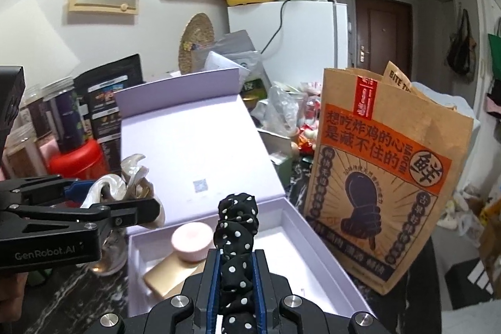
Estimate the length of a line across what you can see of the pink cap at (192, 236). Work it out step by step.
True size ≈ 5.1 cm
Endpoints: (180, 258), (202, 222)
Apparent size = sqrt((202 - 180)^2 + (258 - 222)^2) = 42 px
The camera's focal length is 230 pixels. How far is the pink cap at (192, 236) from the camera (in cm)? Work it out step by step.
Depth = focal length * true size / apparent size = 230 * 5.1 / 42 = 27.9 cm
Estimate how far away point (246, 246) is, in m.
0.118
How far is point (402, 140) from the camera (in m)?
0.161
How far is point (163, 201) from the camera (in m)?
0.305
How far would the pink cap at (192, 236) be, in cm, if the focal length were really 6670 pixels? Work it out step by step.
Depth = focal length * true size / apparent size = 6670 * 5.1 / 42 = 809.9 cm
